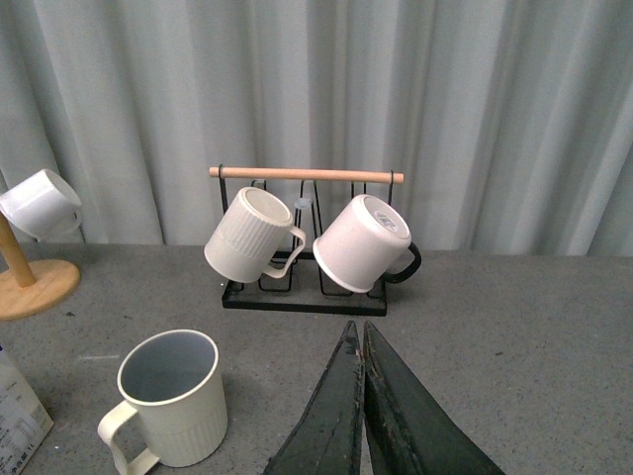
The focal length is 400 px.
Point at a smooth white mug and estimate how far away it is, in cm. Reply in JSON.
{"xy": [368, 237], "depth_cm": 43.7}
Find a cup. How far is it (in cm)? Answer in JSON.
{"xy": [170, 378], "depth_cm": 38.2}
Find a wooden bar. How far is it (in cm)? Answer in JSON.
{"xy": [229, 172], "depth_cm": 51.0}
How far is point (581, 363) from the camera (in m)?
0.457
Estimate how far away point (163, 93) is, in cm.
57.3
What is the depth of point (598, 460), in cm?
35.8
